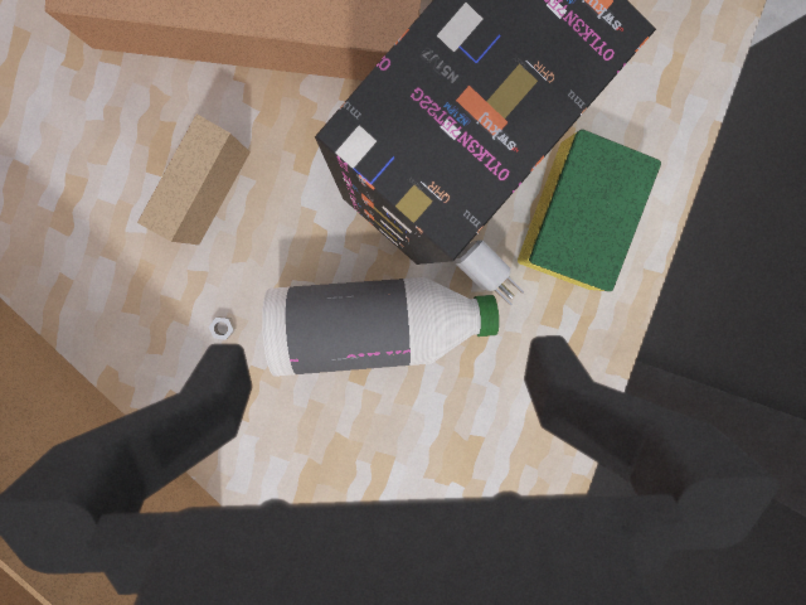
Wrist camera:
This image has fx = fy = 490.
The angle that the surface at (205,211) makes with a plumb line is 0 deg.
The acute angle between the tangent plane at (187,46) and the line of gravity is 0 deg.
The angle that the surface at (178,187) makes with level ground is 0 deg.
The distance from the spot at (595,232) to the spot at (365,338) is 0.182m.
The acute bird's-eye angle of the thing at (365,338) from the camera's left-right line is 4 deg.
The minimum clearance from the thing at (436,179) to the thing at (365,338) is 0.009m.
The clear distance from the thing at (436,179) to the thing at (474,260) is 0.019m.
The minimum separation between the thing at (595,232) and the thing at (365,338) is 0.036m.
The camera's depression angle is 85 deg.
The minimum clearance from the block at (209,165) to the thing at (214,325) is 0.056m.
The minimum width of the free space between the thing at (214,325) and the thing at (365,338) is 0.034m.
